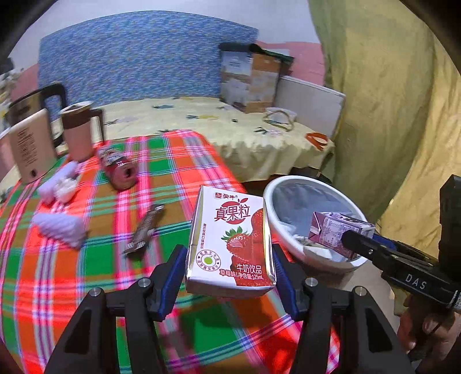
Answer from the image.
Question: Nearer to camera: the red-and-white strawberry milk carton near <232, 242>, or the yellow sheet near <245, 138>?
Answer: the red-and-white strawberry milk carton

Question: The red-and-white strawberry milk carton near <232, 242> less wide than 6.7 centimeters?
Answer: yes

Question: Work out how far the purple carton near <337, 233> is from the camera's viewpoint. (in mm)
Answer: 161 millimeters

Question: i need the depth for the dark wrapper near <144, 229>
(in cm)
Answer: 20.3 centimeters

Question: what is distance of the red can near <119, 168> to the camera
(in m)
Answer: 0.241 meters

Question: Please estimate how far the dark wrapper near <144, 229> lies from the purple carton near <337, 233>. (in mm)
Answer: 224 millimeters

